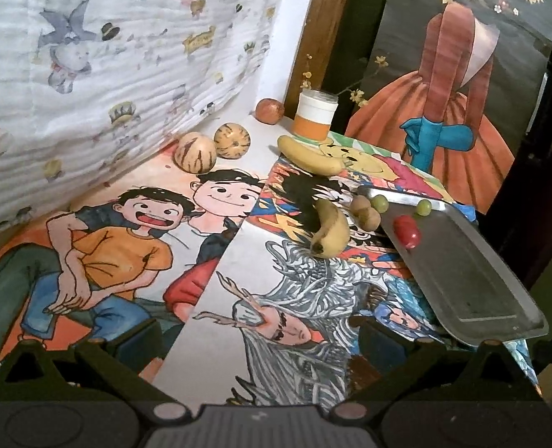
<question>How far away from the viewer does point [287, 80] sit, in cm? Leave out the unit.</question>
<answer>68.9</answer>
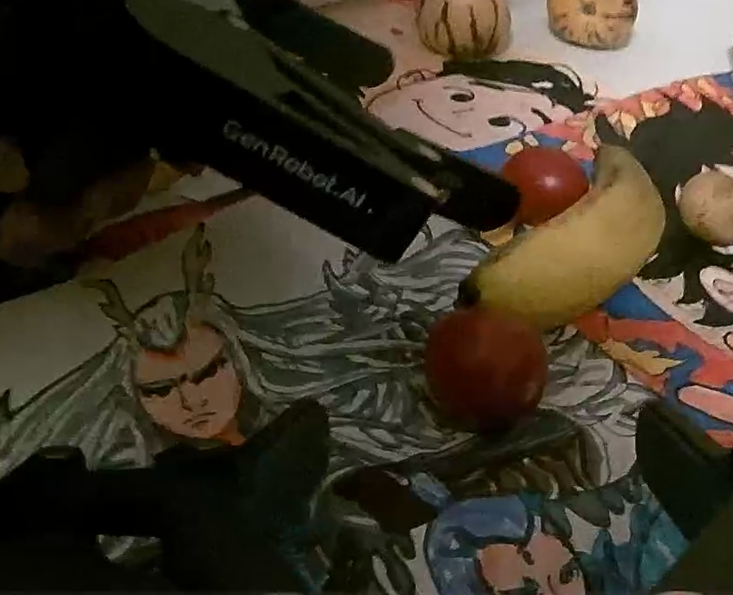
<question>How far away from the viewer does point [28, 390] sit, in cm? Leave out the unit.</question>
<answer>17.6</answer>
